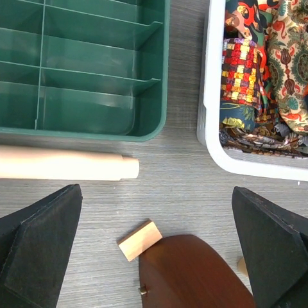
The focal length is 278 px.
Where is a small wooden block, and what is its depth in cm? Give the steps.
Pixel: (140, 240)
Edges: (122, 252), (157, 227)
Apparent span = sqrt((157 - 122)^2 + (252 - 227)^2) = 43 px
True span ≈ 5.0 cm
Depth = focal length * true span / apparent span = 278 * 5.0 / 43 = 32.3 cm
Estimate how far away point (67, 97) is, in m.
0.32
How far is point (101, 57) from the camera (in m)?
0.34
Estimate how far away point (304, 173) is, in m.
0.30
